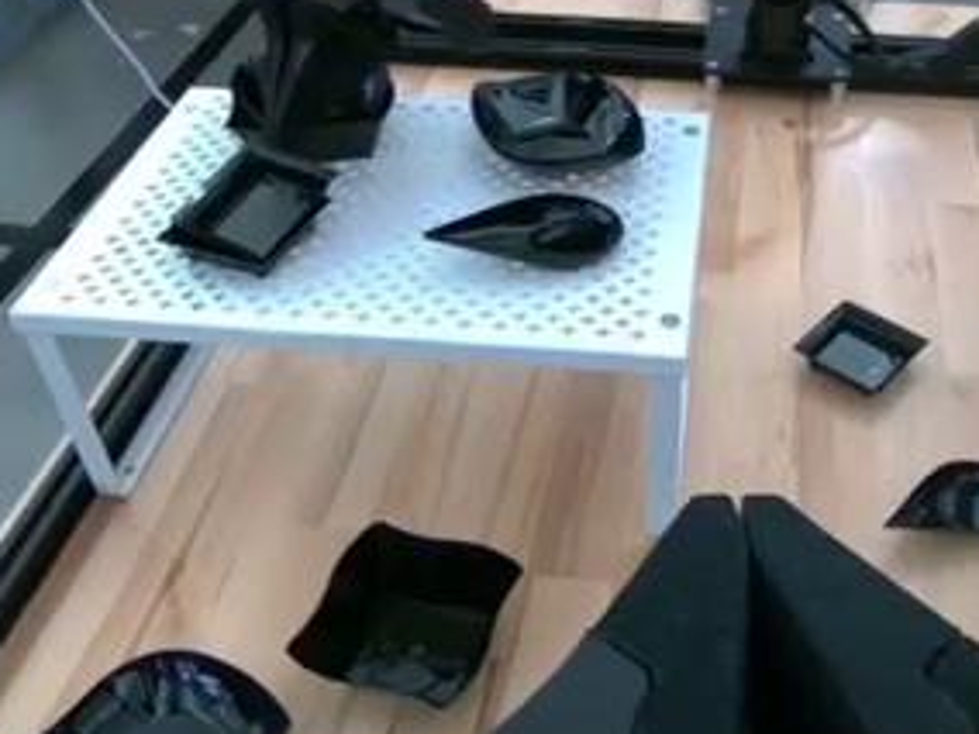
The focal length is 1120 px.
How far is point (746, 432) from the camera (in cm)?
65.1
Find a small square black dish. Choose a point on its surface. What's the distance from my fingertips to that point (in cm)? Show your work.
Where the fingertips would meet: at (747, 557), depth ≈ 11.0 cm
Small square black dish: at (394, 639), depth ≈ 52.3 cm
Forward = object depth - fingertip depth = 52.3 - 11.0 = 41.3 cm
Right of the fingertips ≈ -12.7 cm
Down from the fingertips ≈ 11.1 cm
Distance = sqrt(forward^2 + right^2 + down^2) = sqrt(41.3^2 + (-12.7)^2 + 11.1^2) = 44.6 cm
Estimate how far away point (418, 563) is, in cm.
54.8
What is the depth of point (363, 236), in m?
0.558
